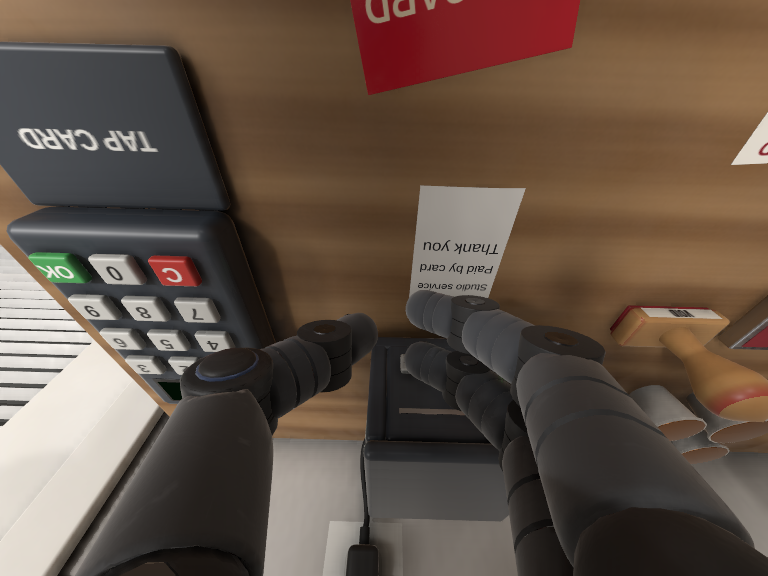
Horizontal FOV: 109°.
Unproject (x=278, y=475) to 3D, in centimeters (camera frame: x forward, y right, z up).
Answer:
(33.1, -12.7, -22.5)

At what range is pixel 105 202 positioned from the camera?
15.1cm

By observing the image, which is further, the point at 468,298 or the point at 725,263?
the point at 725,263

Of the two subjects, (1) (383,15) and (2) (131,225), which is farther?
(2) (131,225)

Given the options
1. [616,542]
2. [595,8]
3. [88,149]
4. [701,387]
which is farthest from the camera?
[701,387]

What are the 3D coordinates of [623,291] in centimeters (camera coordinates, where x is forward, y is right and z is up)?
(19.3, 16.8, -0.2)

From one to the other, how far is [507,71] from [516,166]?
42 mm

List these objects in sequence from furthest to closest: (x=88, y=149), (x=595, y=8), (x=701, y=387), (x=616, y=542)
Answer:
(x=701, y=387) → (x=88, y=149) → (x=595, y=8) → (x=616, y=542)

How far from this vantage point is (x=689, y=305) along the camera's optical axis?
0.200 m

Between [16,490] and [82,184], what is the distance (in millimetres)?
428

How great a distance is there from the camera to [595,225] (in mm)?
163

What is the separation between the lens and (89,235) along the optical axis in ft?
0.461

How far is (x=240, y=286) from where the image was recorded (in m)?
0.169

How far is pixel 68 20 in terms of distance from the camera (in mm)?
111

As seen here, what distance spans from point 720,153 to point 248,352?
0.235m

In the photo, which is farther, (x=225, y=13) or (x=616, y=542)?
(x=225, y=13)

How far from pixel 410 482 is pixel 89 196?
9.53 inches

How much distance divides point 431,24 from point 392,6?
16 millimetres

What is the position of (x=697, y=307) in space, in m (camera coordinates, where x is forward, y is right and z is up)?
(0.200, 0.228, -0.014)

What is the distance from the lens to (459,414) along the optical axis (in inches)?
6.64

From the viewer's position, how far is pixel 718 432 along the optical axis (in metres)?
0.246

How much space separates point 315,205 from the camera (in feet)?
0.519

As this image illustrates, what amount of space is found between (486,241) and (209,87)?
0.161 metres
